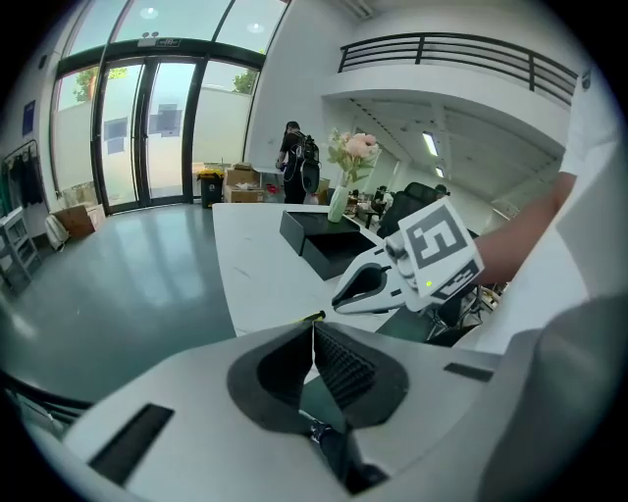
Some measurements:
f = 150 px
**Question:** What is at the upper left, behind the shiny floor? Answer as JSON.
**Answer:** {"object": "glass doors"}

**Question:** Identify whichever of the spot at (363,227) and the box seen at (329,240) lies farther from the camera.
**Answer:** spot at (363,227)

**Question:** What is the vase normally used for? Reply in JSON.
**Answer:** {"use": "holding flowers"}

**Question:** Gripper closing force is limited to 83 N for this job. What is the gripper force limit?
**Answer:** The gripper force limit is 83 N.

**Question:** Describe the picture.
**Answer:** A fisheye view from a gripper shows a white table with a black open box and a vase of flowers, a second gripper with a square marker, and a person standing near glass doors in the background.

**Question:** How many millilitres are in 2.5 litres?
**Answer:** 2500 millilitres

